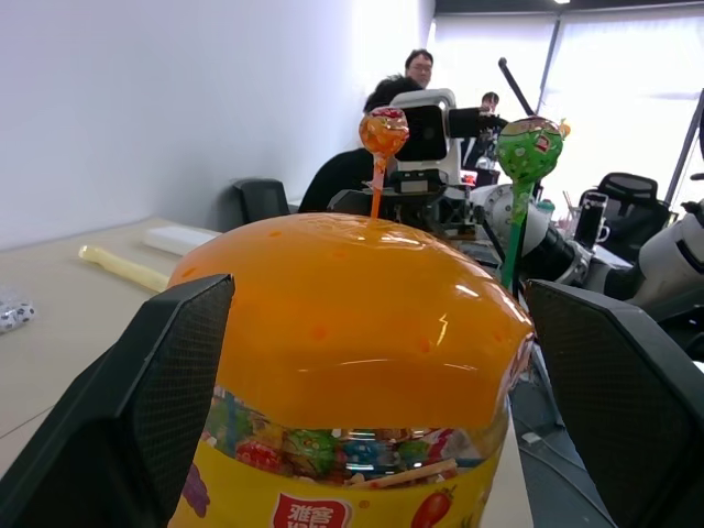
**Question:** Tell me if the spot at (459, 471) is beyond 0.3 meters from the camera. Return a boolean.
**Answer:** false

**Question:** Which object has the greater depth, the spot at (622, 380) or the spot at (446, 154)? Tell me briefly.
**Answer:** The spot at (446, 154).

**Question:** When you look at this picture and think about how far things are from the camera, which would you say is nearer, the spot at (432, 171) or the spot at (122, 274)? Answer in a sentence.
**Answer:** Pretty sure it's the spot at (432, 171).

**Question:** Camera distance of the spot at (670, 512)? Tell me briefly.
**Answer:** Around 0.06 meters.

